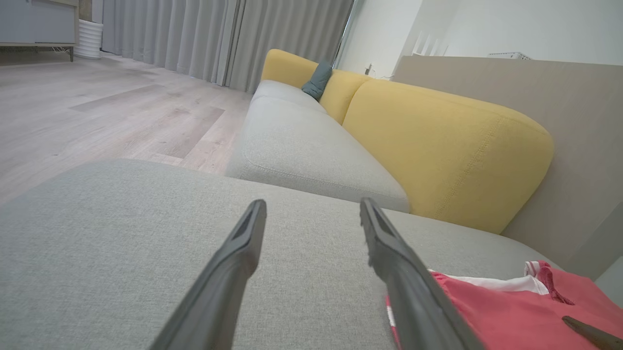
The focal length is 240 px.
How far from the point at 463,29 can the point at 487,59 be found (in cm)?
77.0

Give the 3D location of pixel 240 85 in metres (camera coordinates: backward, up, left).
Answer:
(-3.419, 1.452, 1.023)

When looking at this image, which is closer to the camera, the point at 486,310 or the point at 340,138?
the point at 486,310

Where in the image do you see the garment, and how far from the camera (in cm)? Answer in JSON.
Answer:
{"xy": [511, 316], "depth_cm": 28.2}

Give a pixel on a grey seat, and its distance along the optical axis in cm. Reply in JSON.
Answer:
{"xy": [302, 140], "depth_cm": 79.6}

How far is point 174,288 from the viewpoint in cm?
21.2

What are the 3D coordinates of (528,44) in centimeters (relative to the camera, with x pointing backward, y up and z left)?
(-110.5, 69.4, -106.4)

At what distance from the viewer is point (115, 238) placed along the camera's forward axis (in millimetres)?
240

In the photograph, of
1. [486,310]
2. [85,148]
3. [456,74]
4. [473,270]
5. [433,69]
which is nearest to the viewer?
[486,310]

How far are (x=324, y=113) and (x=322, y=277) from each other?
151.7 centimetres

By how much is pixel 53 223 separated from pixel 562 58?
5.366 ft

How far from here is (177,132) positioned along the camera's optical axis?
4.703 ft

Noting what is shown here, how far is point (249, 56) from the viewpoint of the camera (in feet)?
10.731

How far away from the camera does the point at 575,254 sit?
24.09 inches

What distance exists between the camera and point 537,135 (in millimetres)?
635

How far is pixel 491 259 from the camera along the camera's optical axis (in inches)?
17.44

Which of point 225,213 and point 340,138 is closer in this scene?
point 225,213

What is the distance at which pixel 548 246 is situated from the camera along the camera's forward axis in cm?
67.2

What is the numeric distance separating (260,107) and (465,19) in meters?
1.521
